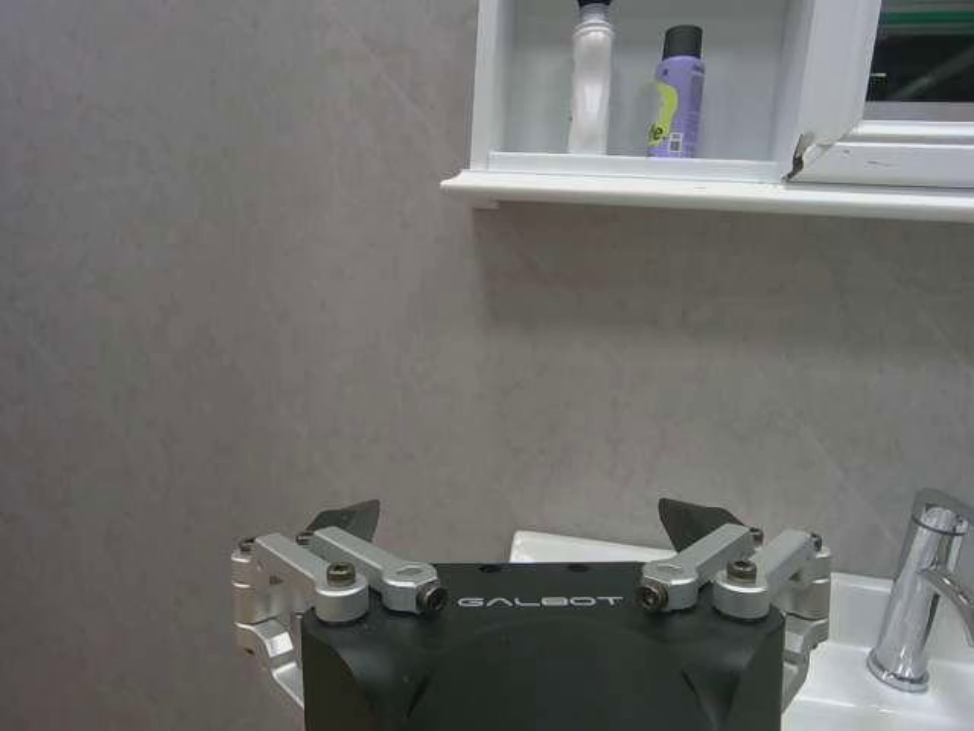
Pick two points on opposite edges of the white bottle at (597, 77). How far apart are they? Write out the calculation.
True size ≈ 3.4 cm
Endpoints: (575, 76), (611, 78)
Size in the image = √((611 − 575)² + (78 − 76)²) = 36 px
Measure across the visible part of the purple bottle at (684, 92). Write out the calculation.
True size ≈ 4.0 cm
Endpoints: (658, 89), (702, 95)
Size in the image = √((702 − 658)² + (95 − 89)²) = 44 px
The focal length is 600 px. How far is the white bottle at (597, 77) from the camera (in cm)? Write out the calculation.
Distance from the camera = focal length × true size / size in the image = 600 × 3.4 / 36 = 56.7 cm
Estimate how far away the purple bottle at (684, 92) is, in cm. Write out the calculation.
Distance from the camera = focal length × true size / size in the image = 600 × 4.0 / 44 = 54.5 cm
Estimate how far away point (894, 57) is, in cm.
49.8
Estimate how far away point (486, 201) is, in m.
0.632
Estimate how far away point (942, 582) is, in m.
0.525
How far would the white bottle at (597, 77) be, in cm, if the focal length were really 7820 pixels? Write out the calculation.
Distance from the camera = focal length × true size / size in the image = 7820 × 3.4 / 36 = 738.6 cm
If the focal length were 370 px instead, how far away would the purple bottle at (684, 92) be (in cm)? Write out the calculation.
Distance from the camera = focal length × true size / size in the image = 370 × 4.0 / 44 = 33.6 cm
